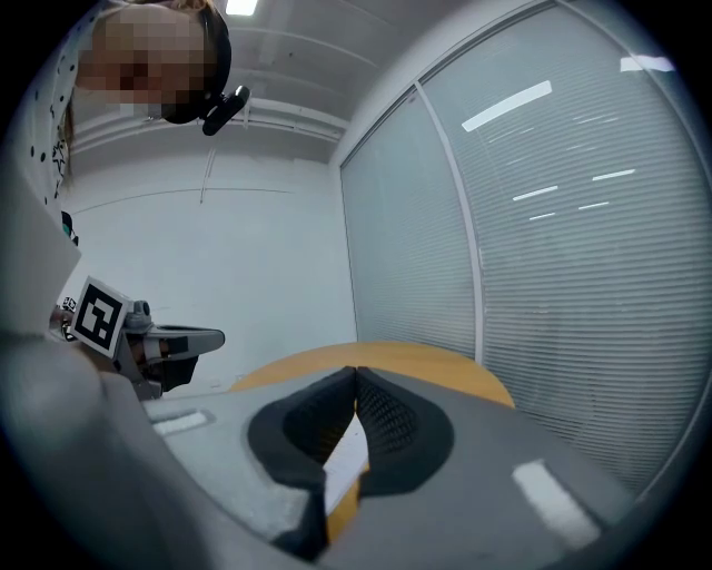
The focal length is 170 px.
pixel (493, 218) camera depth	58cm.
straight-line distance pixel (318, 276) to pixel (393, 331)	93cm.
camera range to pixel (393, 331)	117cm.
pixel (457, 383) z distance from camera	47cm.
